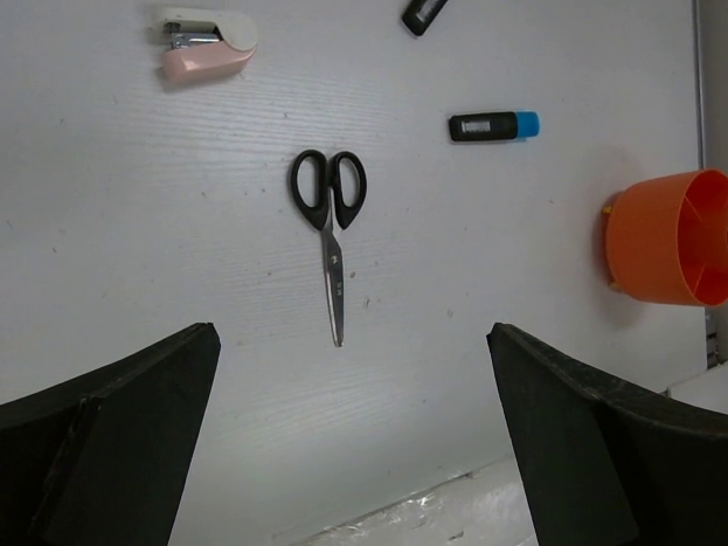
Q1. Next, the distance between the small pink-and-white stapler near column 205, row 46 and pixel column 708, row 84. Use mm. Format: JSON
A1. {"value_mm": 741}

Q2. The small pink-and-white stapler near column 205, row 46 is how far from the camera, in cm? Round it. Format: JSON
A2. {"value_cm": 30}

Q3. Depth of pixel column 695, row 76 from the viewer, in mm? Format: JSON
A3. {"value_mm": 653}

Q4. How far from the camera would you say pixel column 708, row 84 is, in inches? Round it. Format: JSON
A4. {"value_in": 27}

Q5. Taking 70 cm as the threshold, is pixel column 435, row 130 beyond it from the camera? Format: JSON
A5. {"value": false}

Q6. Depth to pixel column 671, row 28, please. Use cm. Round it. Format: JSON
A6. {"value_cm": 60}

